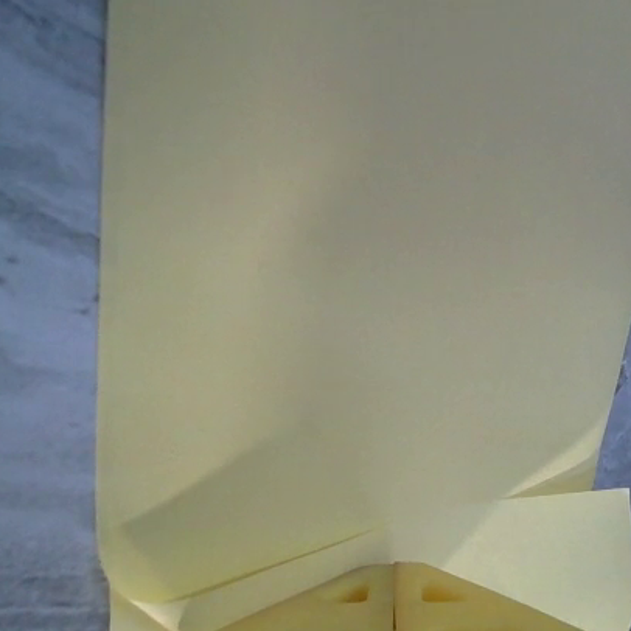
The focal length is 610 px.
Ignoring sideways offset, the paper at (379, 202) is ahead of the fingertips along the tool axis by 0.5 in.
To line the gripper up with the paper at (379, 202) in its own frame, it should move 0.1 in left and 2.2 in up.
